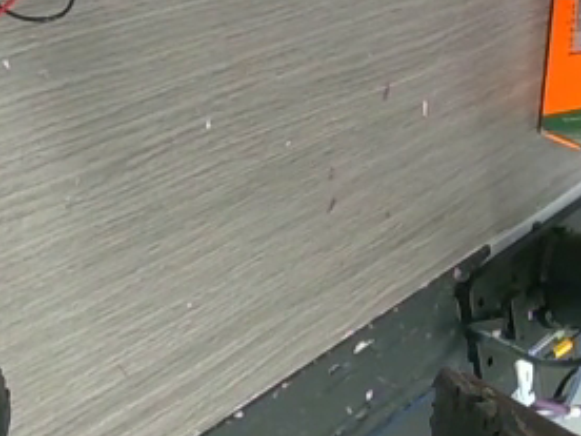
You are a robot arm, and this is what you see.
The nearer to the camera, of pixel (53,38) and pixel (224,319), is pixel (53,38).
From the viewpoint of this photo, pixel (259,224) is 382 mm away.
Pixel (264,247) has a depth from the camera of 384 mm.
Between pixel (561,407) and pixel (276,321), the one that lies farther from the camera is pixel (561,407).
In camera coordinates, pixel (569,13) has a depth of 558 mm.
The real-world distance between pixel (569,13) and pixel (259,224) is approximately 295 mm.
